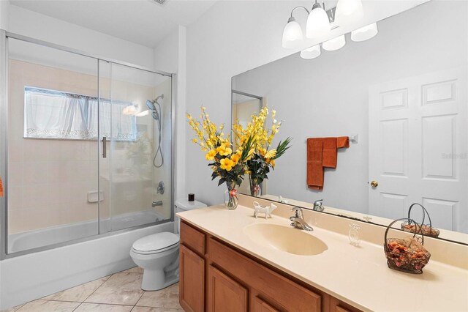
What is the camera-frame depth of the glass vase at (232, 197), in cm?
170.1
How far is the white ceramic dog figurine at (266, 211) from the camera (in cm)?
150.1
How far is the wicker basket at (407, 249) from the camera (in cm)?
78.9
